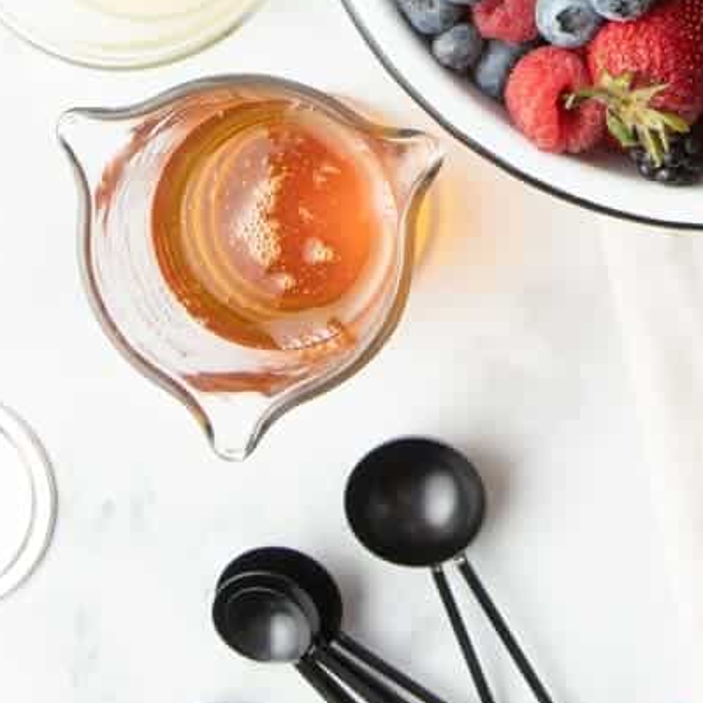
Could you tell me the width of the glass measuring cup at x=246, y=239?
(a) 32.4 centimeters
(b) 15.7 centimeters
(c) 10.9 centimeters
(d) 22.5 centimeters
c
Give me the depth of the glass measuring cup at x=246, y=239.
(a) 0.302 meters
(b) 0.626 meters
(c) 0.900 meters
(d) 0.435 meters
c
